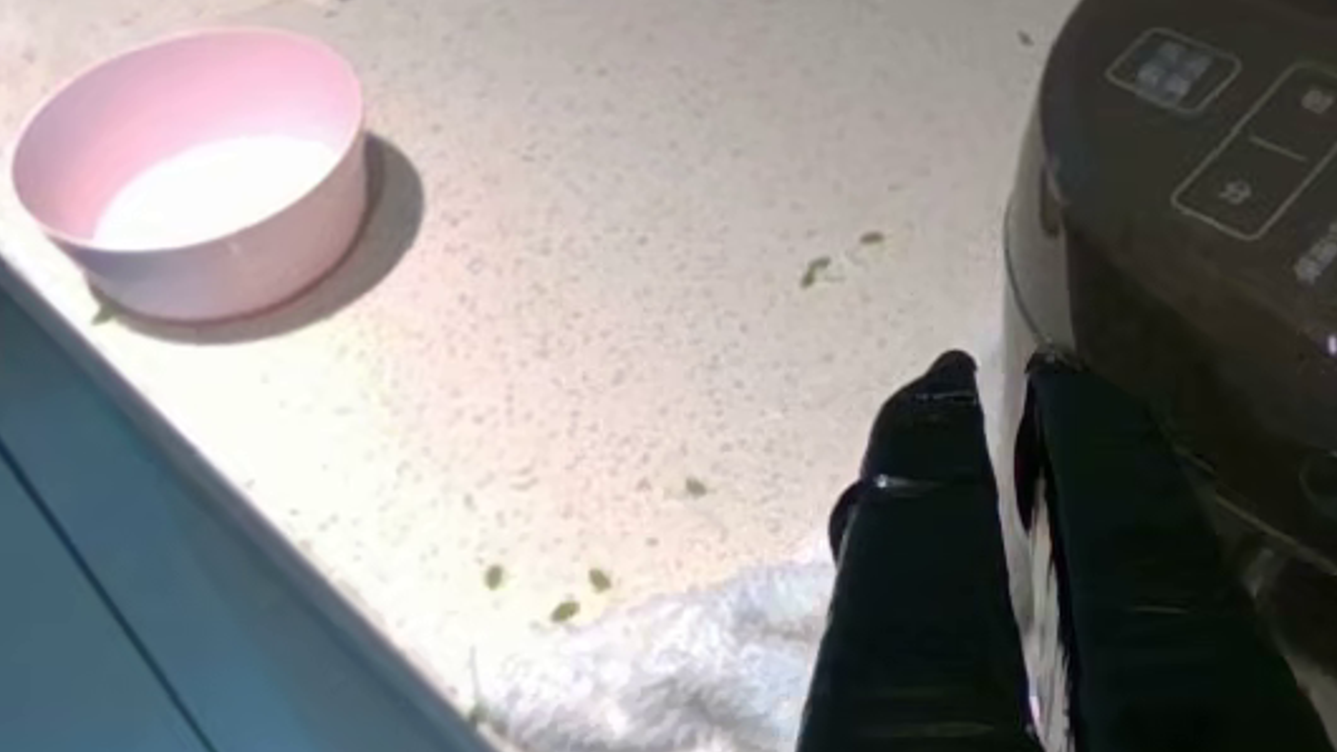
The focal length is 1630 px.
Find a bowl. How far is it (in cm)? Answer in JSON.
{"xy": [192, 167], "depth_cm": 60.1}
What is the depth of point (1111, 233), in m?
0.296
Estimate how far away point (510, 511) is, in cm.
50.3
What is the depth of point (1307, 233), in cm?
28.5
